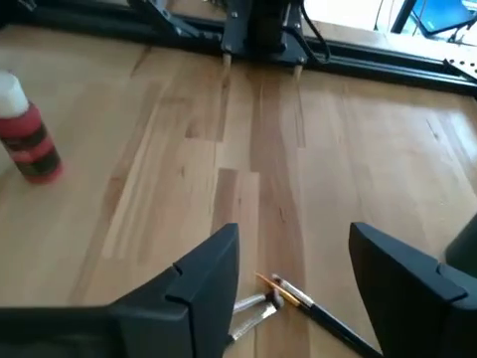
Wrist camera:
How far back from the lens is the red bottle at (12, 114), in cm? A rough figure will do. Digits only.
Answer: 24
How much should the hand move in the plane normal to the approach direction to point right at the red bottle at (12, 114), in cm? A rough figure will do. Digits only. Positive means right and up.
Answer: [-21, +2]
